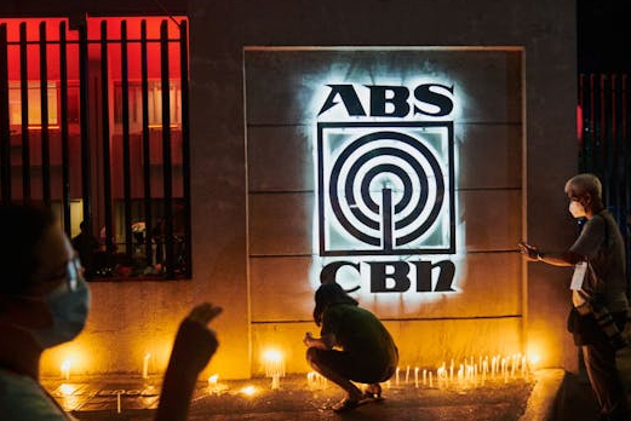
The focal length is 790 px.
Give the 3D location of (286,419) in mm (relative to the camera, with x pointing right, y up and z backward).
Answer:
(-242, -1745, -6592)

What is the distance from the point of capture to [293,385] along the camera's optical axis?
7811mm

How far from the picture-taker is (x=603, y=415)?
6486mm

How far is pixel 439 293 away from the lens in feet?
27.2

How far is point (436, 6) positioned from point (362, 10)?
30.0 inches

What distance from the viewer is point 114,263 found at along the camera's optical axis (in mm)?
8464

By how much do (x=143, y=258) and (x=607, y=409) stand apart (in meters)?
4.85

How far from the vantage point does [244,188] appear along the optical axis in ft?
26.3

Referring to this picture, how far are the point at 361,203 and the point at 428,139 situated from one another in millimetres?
971

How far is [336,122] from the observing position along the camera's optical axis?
814 centimetres

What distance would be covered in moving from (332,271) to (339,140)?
1.35 meters

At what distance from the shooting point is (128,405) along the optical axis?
717 cm

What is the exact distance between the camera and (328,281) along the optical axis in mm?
7922

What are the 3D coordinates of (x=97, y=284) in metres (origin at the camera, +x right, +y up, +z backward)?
(-2.23, -0.76, -8.15)

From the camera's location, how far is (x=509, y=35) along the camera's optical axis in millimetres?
8132

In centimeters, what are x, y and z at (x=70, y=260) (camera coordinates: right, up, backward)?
(-62, -13, -202)

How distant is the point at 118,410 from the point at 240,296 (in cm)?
166

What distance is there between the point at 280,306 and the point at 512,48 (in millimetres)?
3633
